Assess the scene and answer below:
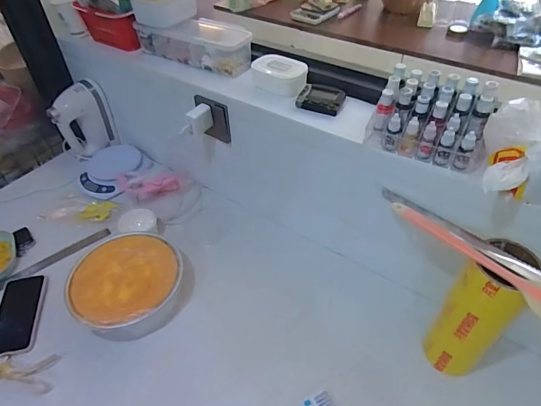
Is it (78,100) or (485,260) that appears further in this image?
(78,100)

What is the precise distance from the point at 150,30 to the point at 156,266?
47.8 centimetres

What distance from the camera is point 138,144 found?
3.423ft

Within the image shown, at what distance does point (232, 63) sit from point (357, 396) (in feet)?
2.087

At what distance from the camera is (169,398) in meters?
0.686

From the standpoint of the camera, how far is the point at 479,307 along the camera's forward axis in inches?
20.69

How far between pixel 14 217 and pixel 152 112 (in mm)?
410

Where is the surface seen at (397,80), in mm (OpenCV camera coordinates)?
(198, -190, 606)

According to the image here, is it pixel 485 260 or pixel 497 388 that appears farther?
pixel 497 388

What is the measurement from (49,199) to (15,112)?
0.275 m

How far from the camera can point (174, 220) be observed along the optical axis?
2.960ft

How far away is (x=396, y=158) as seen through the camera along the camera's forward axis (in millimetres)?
632

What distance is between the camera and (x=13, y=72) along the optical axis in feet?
3.350

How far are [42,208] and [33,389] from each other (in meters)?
0.431

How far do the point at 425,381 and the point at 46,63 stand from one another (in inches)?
41.47

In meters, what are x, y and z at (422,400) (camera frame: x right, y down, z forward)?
(0.242, 0.315, 0.621)

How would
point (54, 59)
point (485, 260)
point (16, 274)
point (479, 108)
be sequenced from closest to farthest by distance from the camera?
point (485, 260) → point (479, 108) → point (16, 274) → point (54, 59)

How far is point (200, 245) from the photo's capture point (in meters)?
0.870

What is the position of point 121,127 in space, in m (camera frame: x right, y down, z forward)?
(-0.401, -0.202, 1.048)

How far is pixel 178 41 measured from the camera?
0.787 m

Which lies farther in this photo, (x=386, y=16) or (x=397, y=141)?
(x=386, y=16)

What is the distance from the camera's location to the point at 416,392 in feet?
2.066

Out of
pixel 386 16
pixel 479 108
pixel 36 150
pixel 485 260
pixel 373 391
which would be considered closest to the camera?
pixel 485 260
